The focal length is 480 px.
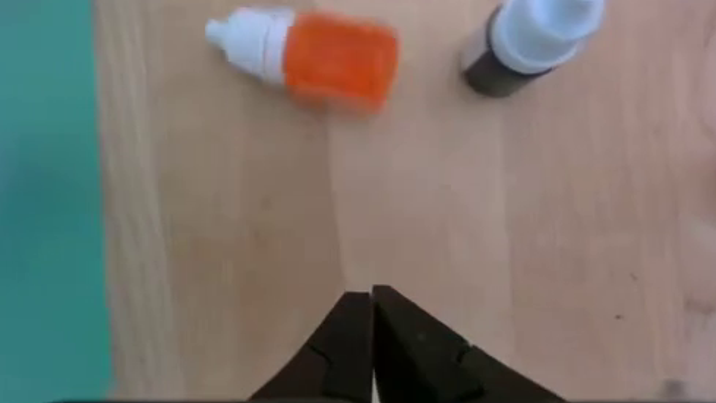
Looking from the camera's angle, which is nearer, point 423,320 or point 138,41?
point 423,320

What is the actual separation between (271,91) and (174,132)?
0.03m

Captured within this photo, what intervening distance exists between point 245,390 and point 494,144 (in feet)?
0.32

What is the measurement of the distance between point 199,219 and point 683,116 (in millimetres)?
134

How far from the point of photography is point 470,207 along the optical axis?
13.1cm

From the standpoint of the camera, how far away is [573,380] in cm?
13.2

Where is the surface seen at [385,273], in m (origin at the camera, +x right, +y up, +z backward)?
(0.007, -0.020, -0.129)

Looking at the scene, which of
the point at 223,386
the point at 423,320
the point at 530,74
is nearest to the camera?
the point at 423,320

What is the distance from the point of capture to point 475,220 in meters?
0.13

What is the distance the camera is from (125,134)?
0.12m

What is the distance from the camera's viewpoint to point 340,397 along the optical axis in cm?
5.7

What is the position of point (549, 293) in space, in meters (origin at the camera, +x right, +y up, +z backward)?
(0.052, -0.025, -0.132)

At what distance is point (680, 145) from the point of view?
0.13m

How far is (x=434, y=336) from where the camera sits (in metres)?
0.08

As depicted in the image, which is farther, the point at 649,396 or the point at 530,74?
the point at 649,396

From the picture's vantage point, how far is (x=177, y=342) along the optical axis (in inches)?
4.96

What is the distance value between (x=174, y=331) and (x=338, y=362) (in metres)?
0.08

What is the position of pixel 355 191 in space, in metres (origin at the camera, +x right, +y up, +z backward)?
(-0.001, 0.003, -0.129)

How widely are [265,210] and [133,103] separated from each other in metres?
0.05

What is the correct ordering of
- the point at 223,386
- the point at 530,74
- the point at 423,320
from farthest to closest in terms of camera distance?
the point at 223,386 > the point at 530,74 > the point at 423,320

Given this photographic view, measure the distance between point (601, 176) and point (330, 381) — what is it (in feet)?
0.34

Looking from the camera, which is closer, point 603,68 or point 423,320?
point 423,320

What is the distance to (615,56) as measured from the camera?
133 mm
